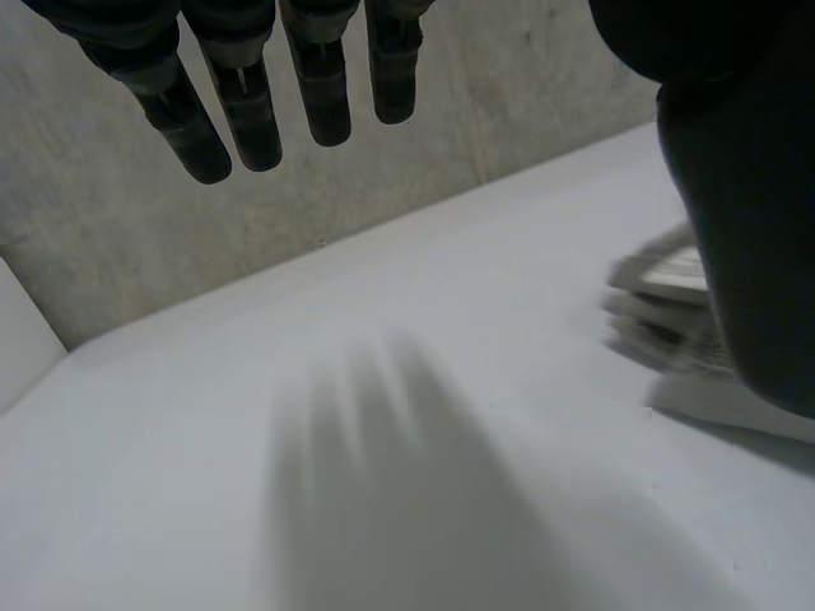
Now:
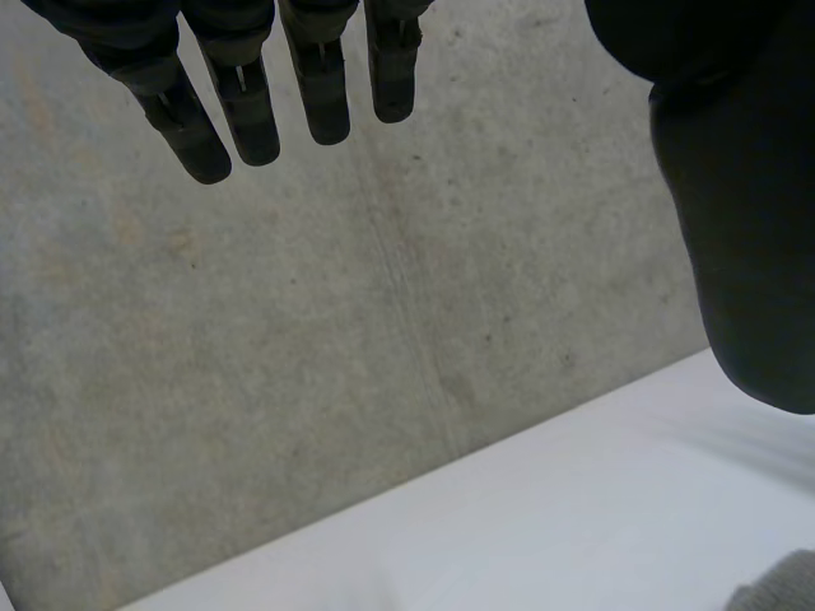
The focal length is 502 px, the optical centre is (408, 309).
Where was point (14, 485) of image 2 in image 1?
[9, 184]
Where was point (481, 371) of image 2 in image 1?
[518, 77]
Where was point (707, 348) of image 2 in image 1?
hidden
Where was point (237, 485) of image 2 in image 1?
[246, 198]
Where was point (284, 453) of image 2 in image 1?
[295, 164]
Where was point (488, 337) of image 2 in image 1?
[528, 34]
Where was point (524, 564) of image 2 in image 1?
[561, 227]
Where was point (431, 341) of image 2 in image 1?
[459, 35]
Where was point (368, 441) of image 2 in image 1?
[387, 155]
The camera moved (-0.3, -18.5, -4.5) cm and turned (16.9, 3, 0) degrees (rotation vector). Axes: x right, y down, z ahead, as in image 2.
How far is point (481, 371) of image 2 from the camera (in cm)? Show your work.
In image 1: (518, 77)
Lens distortion: small
Corrected for the turn = (518, 77) rotated by (-16.9, -3, 0) degrees = (483, 241)
Disparity in y = 241 - 371 = -130 px
Pixels from centre = 241 - 309 = -68 px
Depth = (focal length * move down - pixels from centre * move ahead) / disparity = (502 * (-18.5) - (-68) * (-4.5)) / (-130) = (-9287 - 306) / (-130) = -9593 / (-130) = 73.8 cm
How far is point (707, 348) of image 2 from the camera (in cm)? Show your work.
In image 1: hidden, so can't triangulate
Depth by eye: about 82.6 cm
